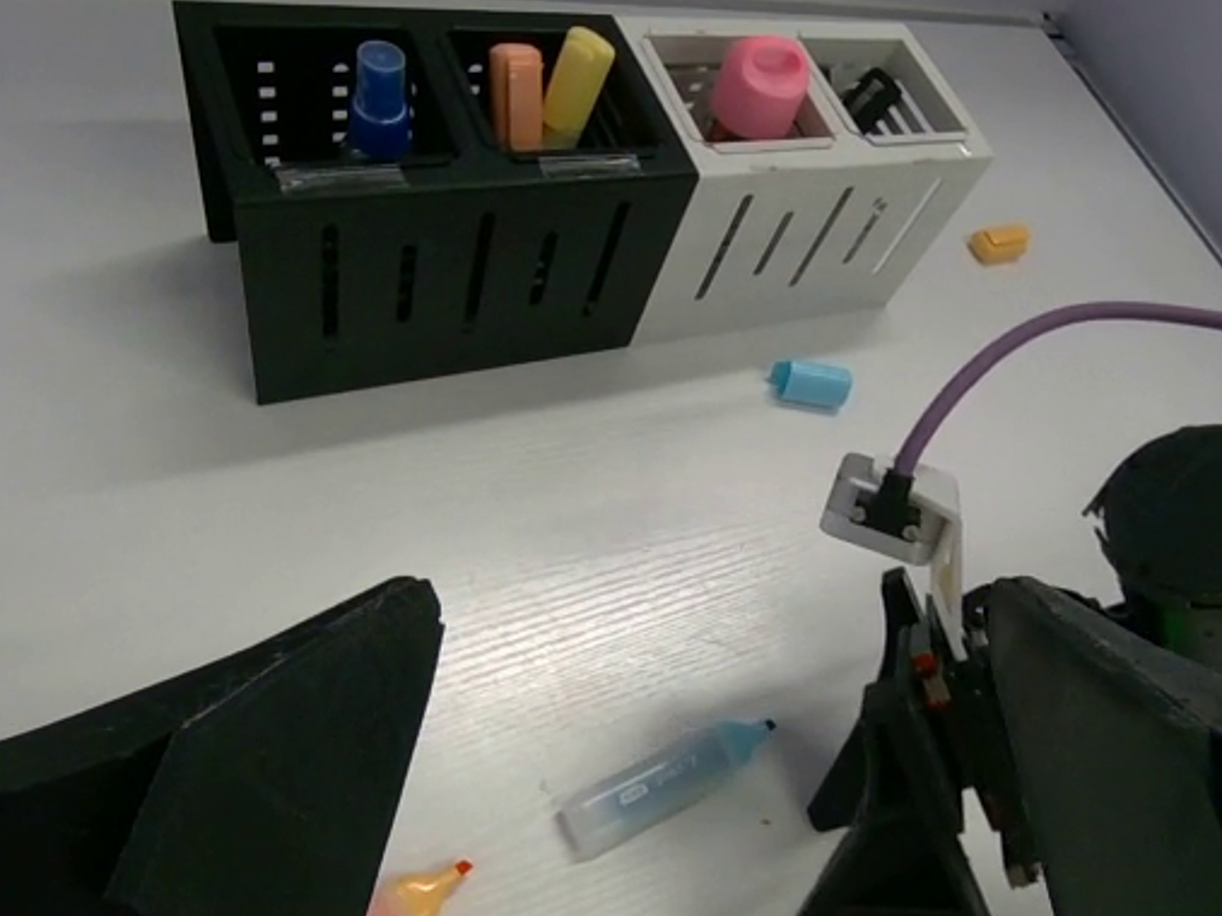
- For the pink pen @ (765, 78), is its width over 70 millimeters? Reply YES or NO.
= NO.
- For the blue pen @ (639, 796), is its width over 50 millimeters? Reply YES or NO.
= NO.
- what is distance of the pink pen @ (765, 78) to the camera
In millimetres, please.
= 435
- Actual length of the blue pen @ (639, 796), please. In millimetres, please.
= 104
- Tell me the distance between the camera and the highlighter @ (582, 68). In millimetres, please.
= 424
